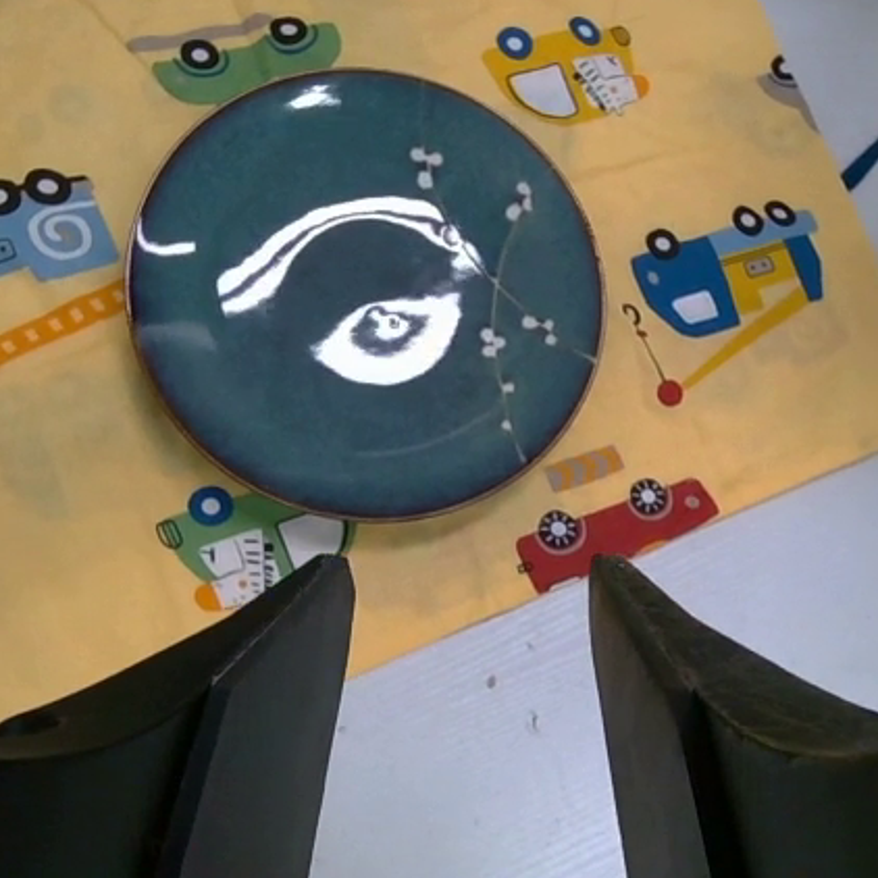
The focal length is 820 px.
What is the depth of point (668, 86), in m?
0.446
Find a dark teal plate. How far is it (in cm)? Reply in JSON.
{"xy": [363, 279], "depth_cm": 38.6}
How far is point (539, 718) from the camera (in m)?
0.381
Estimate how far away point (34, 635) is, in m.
0.340
